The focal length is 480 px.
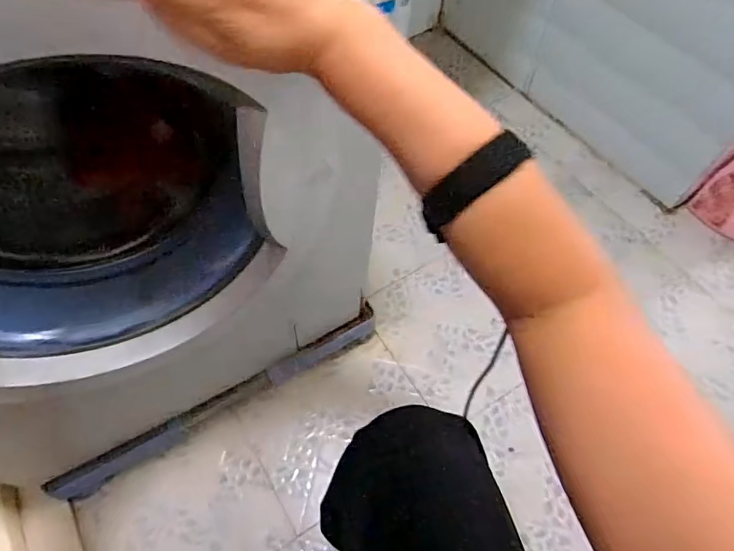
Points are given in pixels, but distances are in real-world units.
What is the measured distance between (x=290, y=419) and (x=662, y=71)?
3.164 ft

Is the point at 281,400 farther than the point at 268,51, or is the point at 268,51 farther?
the point at 281,400

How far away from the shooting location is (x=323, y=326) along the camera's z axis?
2.689ft

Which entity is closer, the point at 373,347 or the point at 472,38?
the point at 373,347

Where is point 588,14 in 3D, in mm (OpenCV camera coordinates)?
(499, -590, 1110)

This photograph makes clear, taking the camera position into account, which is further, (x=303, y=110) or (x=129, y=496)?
(x=129, y=496)

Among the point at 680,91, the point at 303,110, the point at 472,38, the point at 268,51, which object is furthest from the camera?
the point at 472,38

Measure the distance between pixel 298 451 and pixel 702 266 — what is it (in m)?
0.852

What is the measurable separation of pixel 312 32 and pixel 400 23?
2.658 ft

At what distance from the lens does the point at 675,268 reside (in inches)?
37.37

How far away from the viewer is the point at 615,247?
3.250 ft

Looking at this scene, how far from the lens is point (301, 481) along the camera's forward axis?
0.799 m

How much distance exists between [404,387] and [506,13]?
889mm

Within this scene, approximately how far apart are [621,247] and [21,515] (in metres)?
1.164

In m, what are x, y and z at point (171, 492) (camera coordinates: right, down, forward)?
(-0.324, 0.358, 0.772)

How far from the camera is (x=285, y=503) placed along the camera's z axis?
0.775 m

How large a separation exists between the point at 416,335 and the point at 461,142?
0.688 metres

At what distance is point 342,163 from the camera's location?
454mm

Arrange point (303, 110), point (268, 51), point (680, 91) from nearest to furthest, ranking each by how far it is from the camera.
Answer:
point (268, 51)
point (303, 110)
point (680, 91)

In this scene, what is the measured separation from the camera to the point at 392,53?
0.292 metres

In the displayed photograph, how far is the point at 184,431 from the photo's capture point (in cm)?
81.5

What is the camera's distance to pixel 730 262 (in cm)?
95.8

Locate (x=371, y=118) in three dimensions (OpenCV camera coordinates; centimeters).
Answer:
(0.3, -9.8, 30.0)
